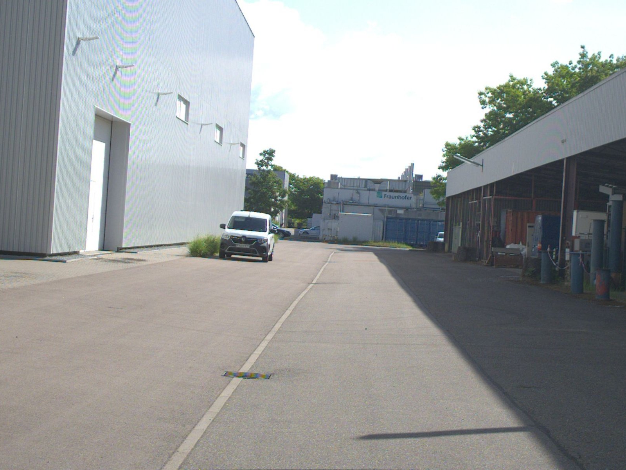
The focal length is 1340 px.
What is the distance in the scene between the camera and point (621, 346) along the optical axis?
18758mm

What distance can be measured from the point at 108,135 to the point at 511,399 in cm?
3291

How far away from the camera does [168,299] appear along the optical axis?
77.5 feet

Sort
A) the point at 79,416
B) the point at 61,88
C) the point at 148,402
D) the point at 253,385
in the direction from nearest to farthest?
the point at 79,416
the point at 148,402
the point at 253,385
the point at 61,88

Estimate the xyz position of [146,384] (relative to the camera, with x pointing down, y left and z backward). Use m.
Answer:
(1.36, 1.52, -12.25)

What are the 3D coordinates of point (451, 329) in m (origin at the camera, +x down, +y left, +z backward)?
(1.44, -2.13, -20.64)

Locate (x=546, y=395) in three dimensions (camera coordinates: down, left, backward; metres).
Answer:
(1.49, -2.19, -12.58)

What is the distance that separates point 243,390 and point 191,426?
2.49 m

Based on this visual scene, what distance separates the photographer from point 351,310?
24561 millimetres

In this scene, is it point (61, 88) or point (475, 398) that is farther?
point (61, 88)

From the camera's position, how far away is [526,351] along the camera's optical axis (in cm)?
1715

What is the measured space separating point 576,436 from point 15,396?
4405 millimetres

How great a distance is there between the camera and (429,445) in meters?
9.48

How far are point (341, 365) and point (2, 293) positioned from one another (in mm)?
8013

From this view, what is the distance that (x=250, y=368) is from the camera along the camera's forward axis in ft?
47.7

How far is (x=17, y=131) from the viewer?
3511cm

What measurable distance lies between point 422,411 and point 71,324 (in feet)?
23.7

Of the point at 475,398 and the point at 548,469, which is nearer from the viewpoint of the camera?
the point at 548,469

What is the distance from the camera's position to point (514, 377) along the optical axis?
14128mm

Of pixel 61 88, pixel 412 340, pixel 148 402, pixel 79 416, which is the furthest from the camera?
pixel 61 88

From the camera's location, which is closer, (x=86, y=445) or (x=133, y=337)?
(x=86, y=445)

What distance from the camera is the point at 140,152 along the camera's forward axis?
46043 mm

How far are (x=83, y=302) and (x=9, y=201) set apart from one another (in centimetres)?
1497
